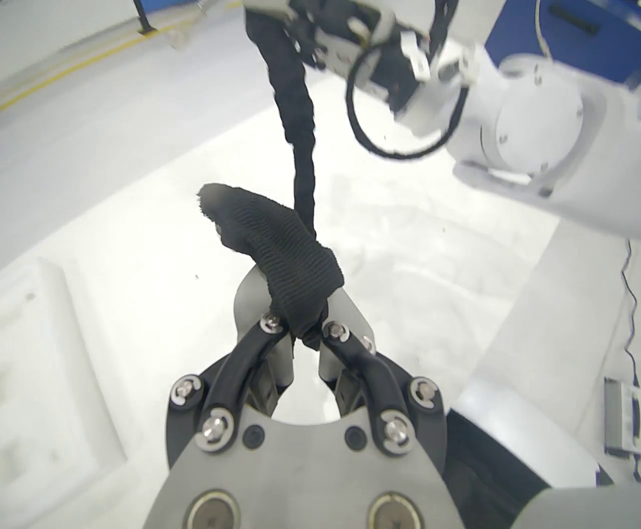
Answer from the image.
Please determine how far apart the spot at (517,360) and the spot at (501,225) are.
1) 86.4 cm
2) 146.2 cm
1) 86.4 cm
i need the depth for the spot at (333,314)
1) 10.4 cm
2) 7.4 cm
1) 10.4 cm
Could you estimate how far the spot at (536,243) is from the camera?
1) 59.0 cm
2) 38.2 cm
2) 38.2 cm
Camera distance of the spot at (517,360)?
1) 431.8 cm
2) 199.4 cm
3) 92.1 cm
3) 92.1 cm
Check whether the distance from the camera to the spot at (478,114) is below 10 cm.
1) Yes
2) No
2) No
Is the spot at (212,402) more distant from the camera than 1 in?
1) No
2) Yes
2) Yes
